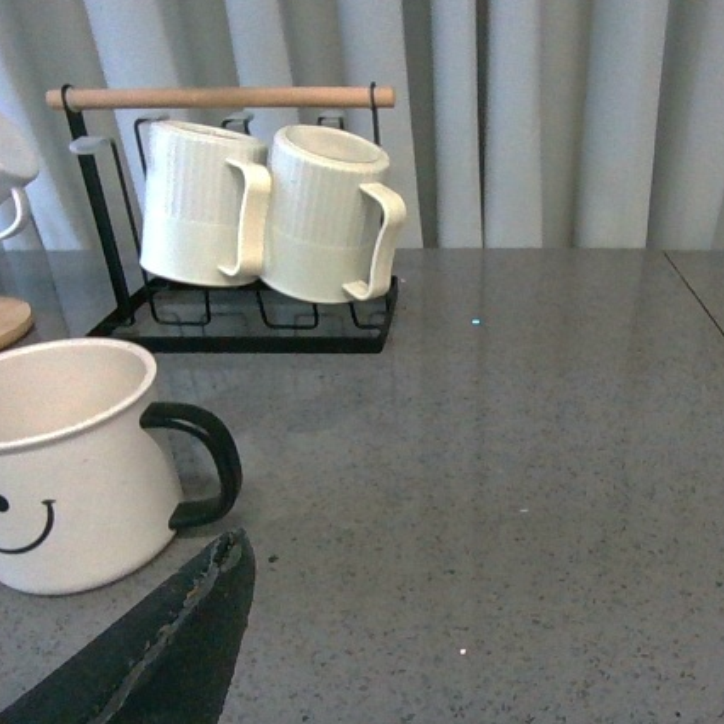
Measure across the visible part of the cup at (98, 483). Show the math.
Actual size ≈ 11.9 cm
Edges: (17, 349), (146, 562)
Apparent size = √((146 - 17)² + (562 - 349)²) = 249 px
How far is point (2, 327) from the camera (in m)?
0.538
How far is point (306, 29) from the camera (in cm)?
63.9
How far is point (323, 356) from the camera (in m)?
0.505
